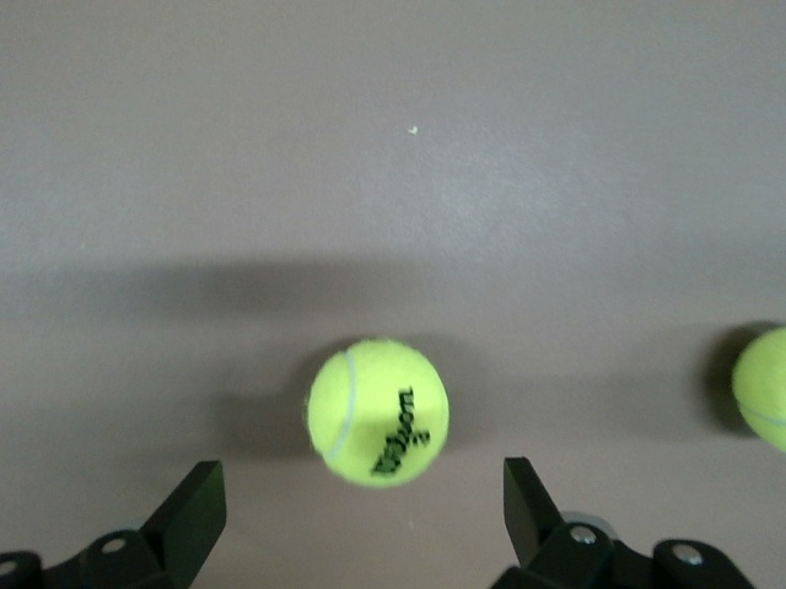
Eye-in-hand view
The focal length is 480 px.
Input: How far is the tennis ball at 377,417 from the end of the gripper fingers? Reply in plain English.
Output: The Euclidean distance from the gripper fingertips to the tennis ball at 377,417 is 3.3 centimetres.
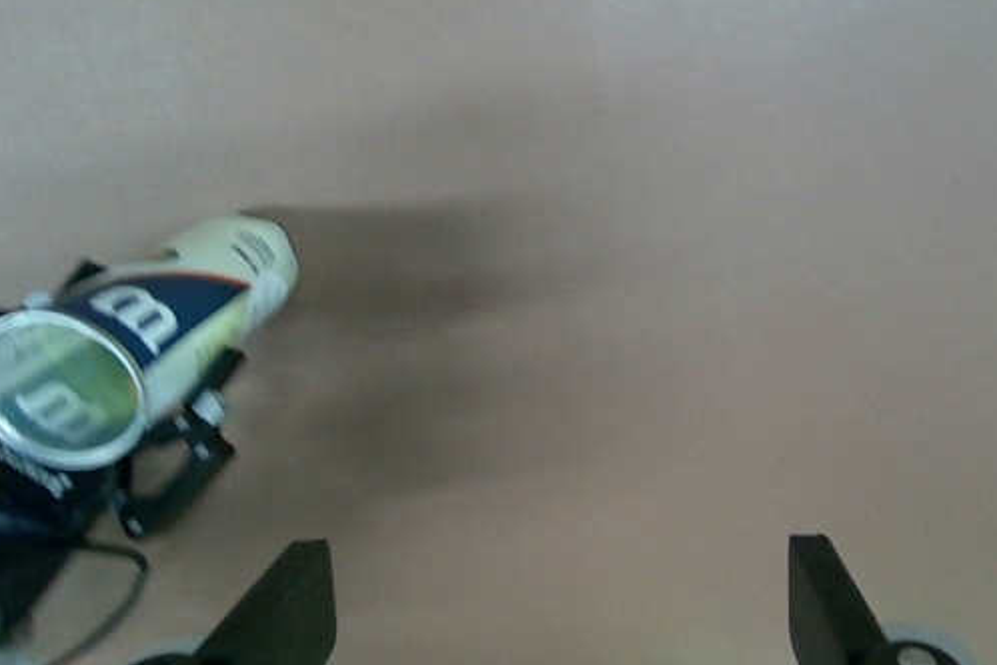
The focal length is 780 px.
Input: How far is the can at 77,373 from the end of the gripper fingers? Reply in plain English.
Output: The Euclidean distance from the gripper fingertips to the can at 77,373 is 35.3 centimetres.
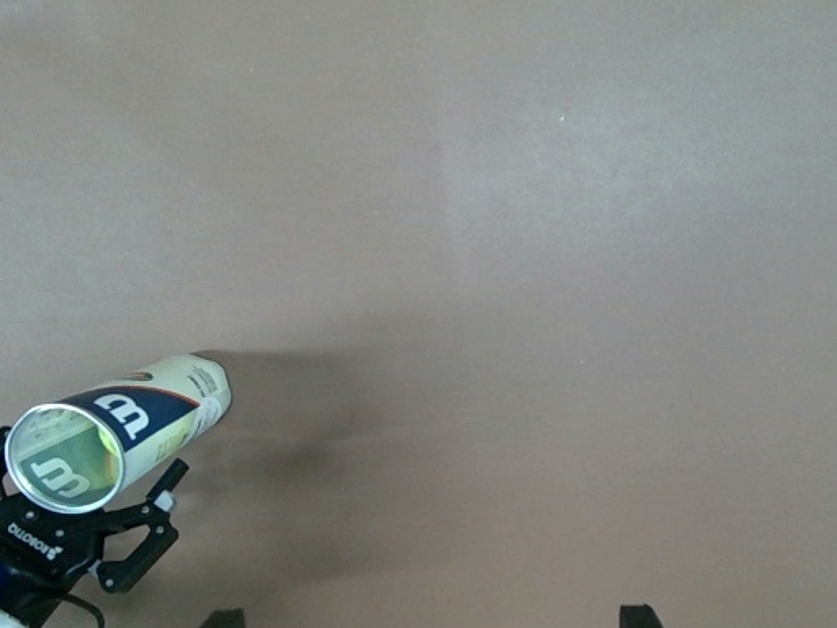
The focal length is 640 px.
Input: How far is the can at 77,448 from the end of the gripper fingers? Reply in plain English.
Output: The Euclidean distance from the gripper fingertips to the can at 77,448 is 40.7 centimetres.
